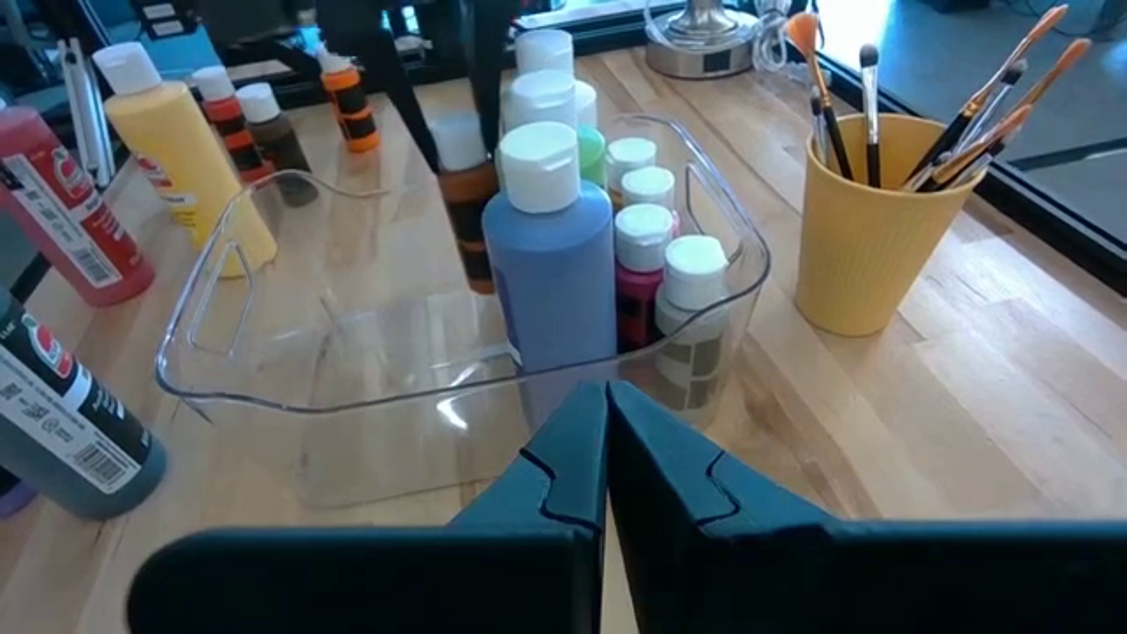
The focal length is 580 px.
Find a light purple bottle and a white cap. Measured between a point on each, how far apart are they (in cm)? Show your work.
Light purple bottle: pixel (546, 221), depth ~ 20.6 cm
White cap: pixel (541, 143), depth ~ 19.5 cm
Gap across the image ~ 2.5 cm
Depth gap = 20.6 - 19.5 = 1.1 cm
Straight-line distance = sqrt(gap across the image**2 + depth gap**2) = sqrt(2.5**2 + 1.1**2) = 2.7 cm
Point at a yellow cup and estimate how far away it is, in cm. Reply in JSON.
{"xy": [874, 229], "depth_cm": 27.7}
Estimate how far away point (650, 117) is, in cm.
55.1
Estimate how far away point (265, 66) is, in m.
0.715
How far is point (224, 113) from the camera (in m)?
0.499
